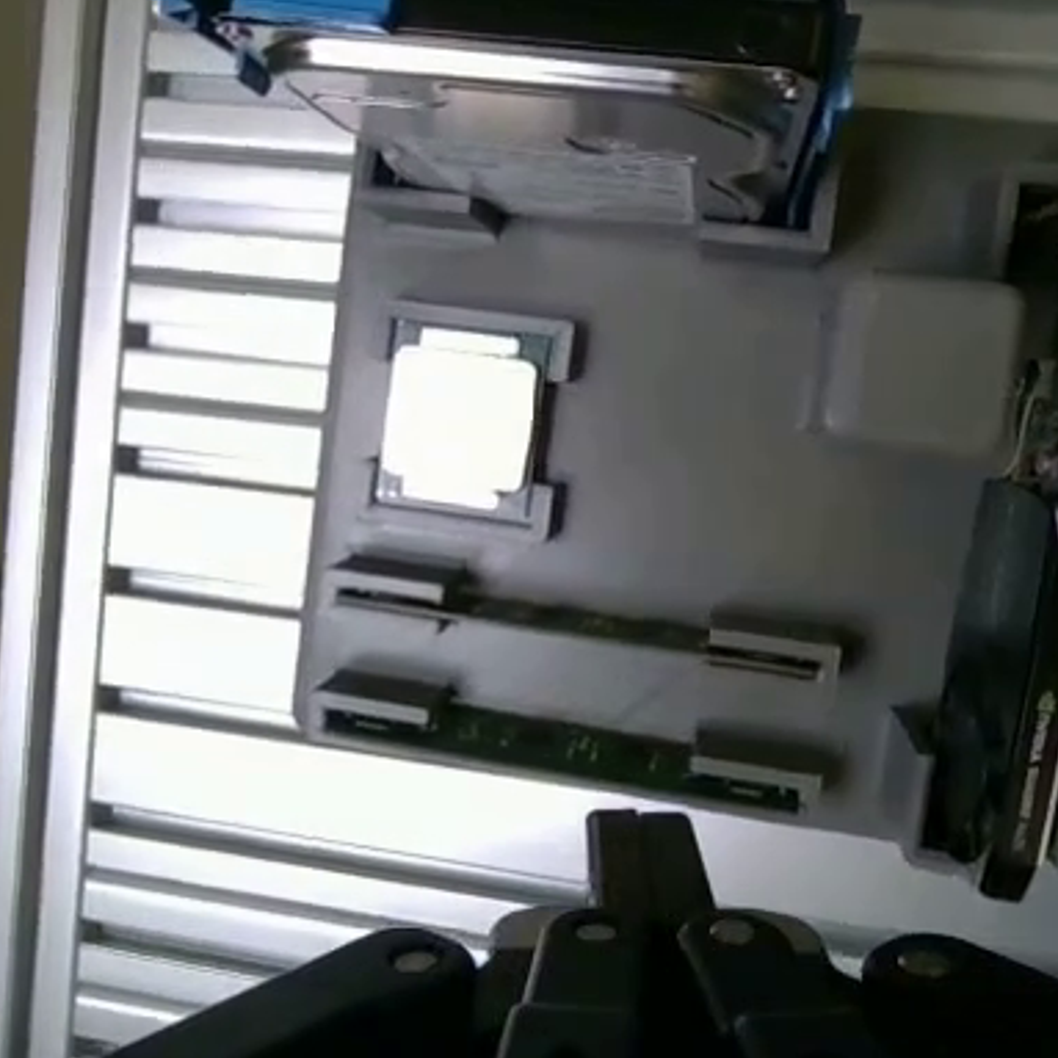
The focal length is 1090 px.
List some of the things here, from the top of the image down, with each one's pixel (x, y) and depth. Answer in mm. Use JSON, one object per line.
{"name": "hard drive", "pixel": [523, 131], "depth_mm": 206}
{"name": "gray plastic tray", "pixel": [689, 468], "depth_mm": 317}

